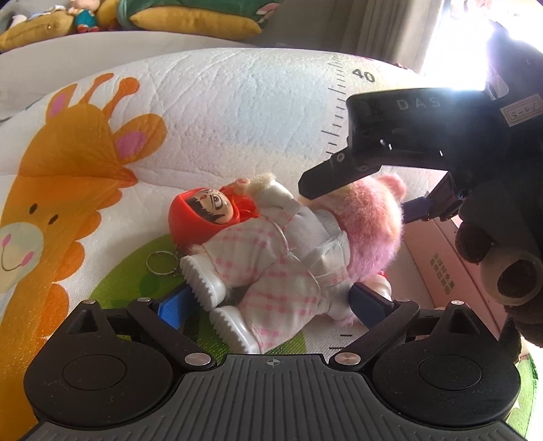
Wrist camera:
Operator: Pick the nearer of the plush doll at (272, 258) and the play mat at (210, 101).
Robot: The plush doll.
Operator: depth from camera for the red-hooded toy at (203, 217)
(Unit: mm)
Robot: 160 millimeters.
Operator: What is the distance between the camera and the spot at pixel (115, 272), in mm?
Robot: 147 millimeters.
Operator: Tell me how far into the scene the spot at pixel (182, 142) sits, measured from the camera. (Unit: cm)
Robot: 23.4 centimeters.
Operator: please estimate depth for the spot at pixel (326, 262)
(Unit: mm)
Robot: 132 millimeters.
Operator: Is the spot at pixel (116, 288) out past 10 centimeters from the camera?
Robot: Yes.
